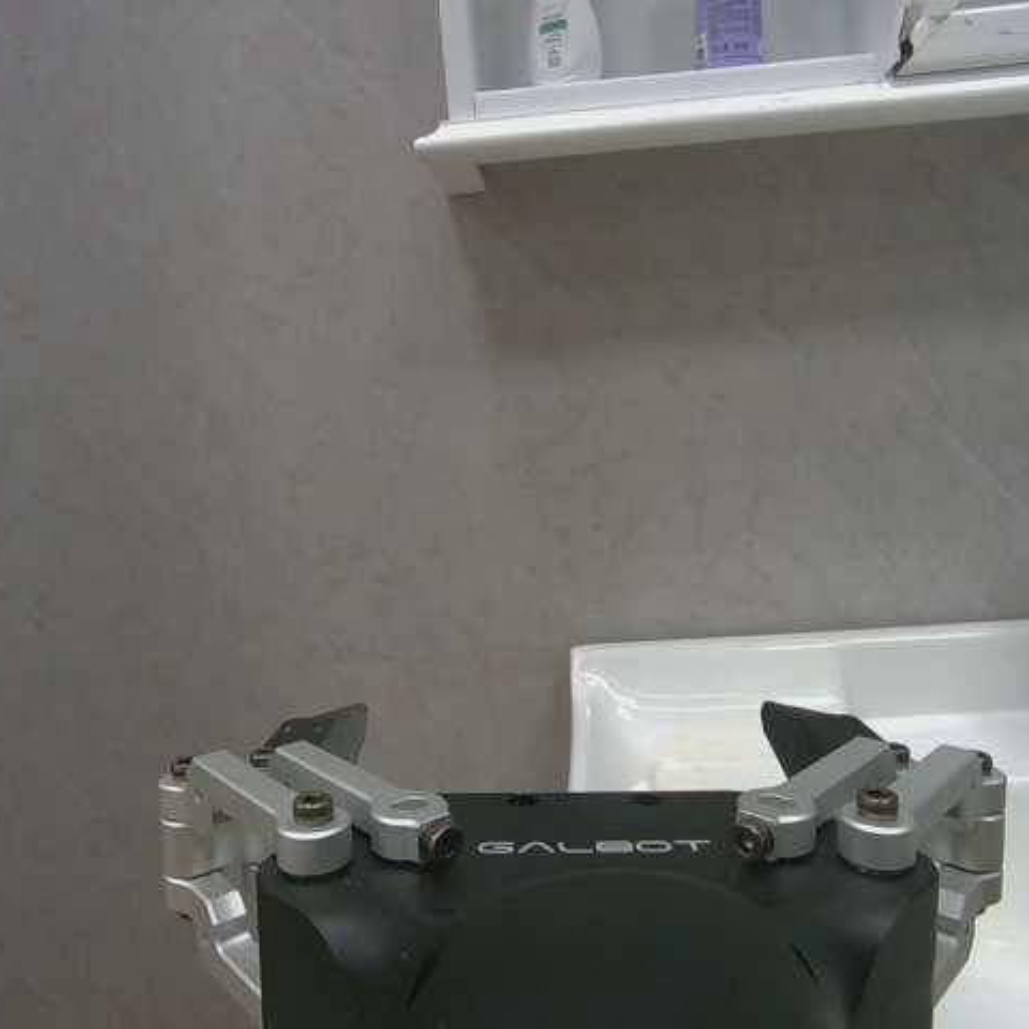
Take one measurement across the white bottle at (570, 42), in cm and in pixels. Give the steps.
Physical size ≈ 4.6 cm
Opposite edges: (530, 42), (601, 42)
Apparent size = 601 − 530 = 71 px
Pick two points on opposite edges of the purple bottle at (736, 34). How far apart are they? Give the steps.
Physical size ≈ 4.1 cm
Opposite edges: (697, 34), (762, 34)
Apparent size = 762 − 697 = 65 px
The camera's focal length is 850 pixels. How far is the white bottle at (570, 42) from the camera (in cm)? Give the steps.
Depth = focal length × physical size ÷ apparent size = 850 × 4.6 ÷ 71 = 55.1 cm
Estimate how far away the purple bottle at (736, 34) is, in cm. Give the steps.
Depth = focal length × physical size ÷ apparent size = 850 × 4.1 ÷ 65 = 53.6 cm
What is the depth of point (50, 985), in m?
0.811
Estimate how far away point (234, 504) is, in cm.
70.2
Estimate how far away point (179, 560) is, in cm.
71.5
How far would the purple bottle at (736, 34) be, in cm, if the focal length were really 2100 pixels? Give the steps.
Depth = focal length × physical size ÷ apparent size = 2100 × 4.1 ÷ 65 = 132.5 cm
